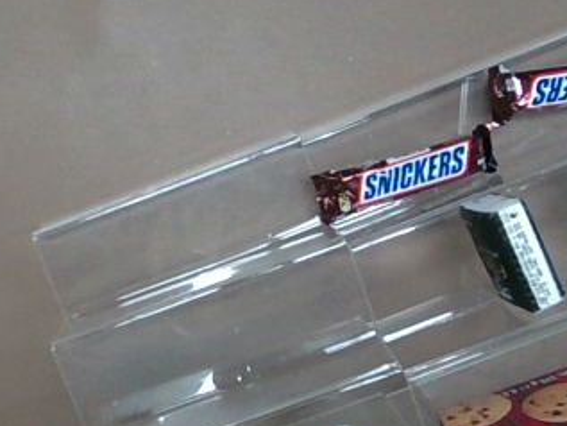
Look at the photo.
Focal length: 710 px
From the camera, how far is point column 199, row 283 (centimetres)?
57.4 centimetres
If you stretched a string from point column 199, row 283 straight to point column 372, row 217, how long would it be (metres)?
0.150 metres
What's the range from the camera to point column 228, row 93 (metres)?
0.576 metres
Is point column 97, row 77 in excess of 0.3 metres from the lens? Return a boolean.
True
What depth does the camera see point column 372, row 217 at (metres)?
0.585 metres
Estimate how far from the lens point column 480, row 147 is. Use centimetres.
53.1 centimetres
